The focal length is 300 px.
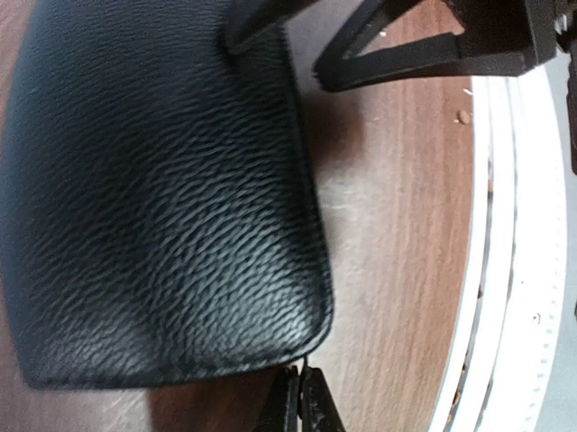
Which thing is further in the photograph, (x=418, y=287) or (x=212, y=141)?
(x=418, y=287)

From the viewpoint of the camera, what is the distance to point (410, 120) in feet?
0.464

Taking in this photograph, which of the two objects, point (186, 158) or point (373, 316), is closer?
point (186, 158)

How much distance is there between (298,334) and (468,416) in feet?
0.443

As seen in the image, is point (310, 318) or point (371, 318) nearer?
point (310, 318)

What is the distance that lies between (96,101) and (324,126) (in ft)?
0.291

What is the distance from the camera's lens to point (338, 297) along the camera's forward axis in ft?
0.380

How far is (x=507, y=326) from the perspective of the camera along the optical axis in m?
0.147

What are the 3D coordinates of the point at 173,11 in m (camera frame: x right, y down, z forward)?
(-0.046, -0.080, 0.087)

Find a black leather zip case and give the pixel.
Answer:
(163,197)

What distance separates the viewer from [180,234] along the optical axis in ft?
0.259

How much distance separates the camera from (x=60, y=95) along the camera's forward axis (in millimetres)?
75

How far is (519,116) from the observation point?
0.598 feet

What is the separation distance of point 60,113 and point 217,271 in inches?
2.96

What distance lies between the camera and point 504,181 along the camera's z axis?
0.531ft

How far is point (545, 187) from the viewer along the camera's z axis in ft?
0.589

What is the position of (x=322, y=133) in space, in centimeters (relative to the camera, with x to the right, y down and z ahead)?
(1.1, -3.8, 12.3)

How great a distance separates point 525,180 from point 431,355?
0.465 ft
